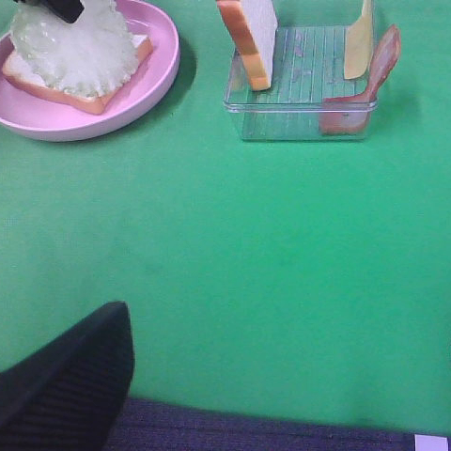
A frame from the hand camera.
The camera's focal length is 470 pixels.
- offset from gripper axis to the bread located at (x=249, y=19): left: 3 cm, then up: 8 cm
- remaining fingertip advance to the plate located at (x=35, y=117): 37 cm
- camera-to-bread located at (x=249, y=19) distance: 42 cm
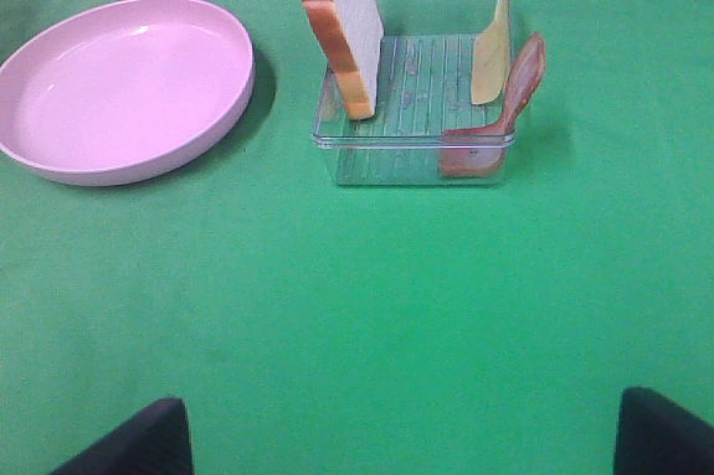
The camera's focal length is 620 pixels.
- offset from gripper axis to the bread located at (x=345, y=25): left: 3 cm, then up: 8 cm
- remaining fingertip advance to the bread located at (x=345, y=25): 35 cm
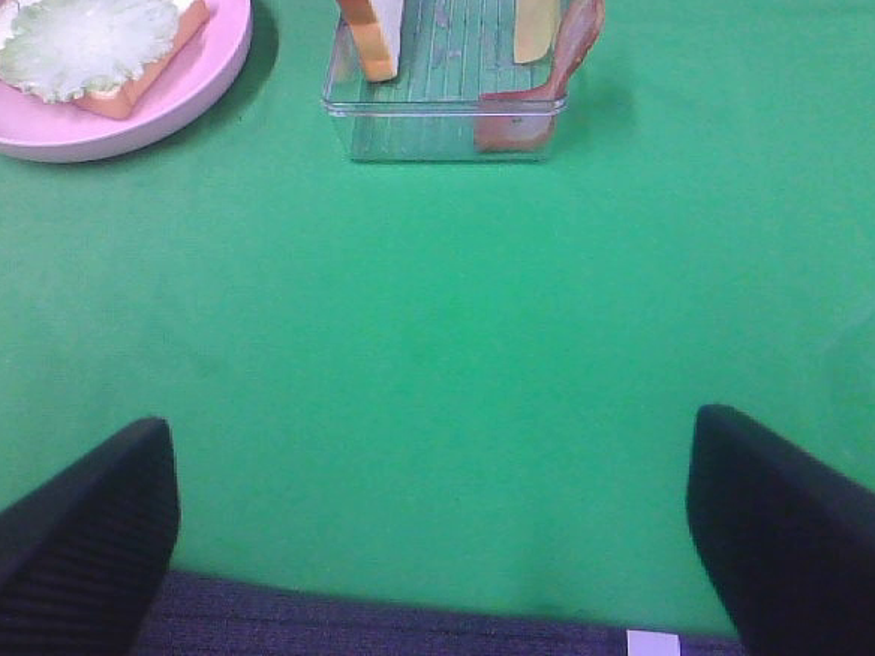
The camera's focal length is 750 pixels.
- remaining fingertip advance to the plate located at (x=24, y=128): 37 cm
